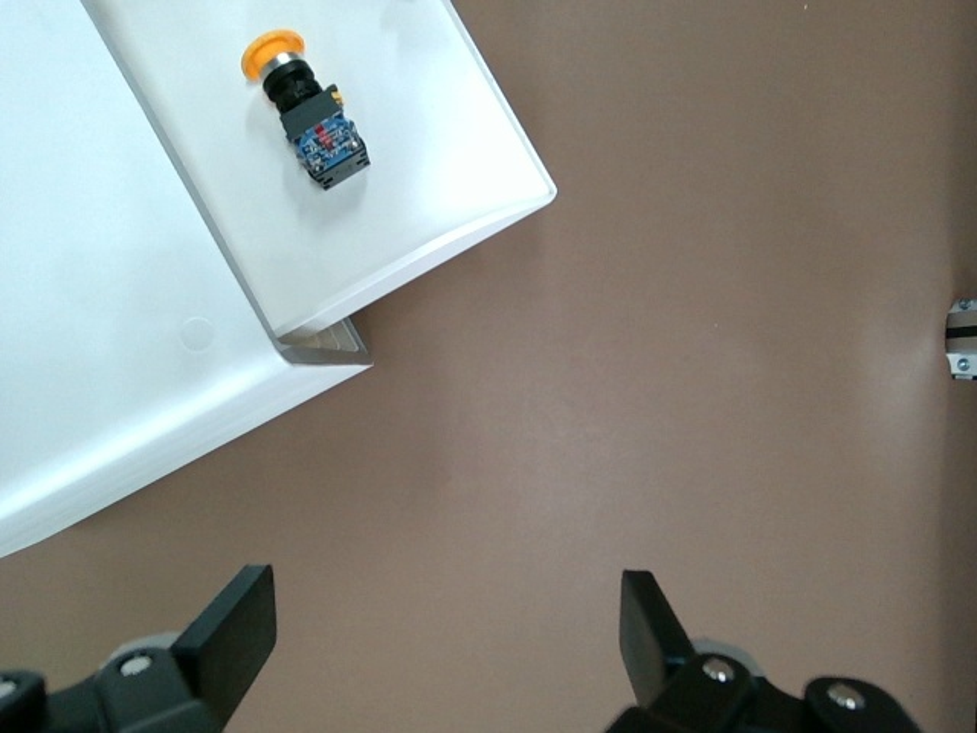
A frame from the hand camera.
[request] Is advancing the gripper 10 centimeters enough to take its fingertips past the button at column 306, row 116?
[reply] No
[request] Please say which way the button at column 306, row 116 must be moved horizontally for it to be centred in this photo.
[reply] right
[request] Which lateral direction increases the gripper's distance from the drawer at column 411, row 168?
[reply] right
